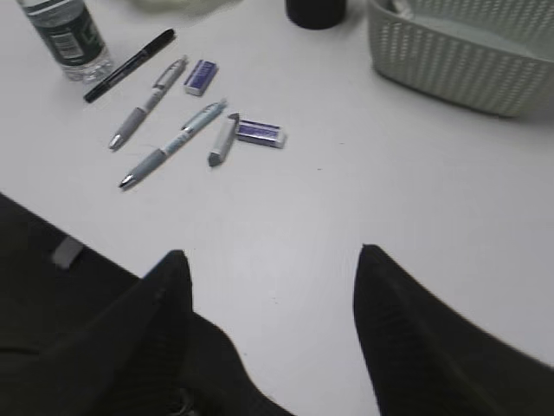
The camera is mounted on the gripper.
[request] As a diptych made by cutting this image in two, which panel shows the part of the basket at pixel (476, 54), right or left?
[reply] right
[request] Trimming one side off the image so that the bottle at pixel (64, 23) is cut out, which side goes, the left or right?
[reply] left
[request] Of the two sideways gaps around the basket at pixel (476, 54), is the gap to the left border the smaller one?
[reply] no
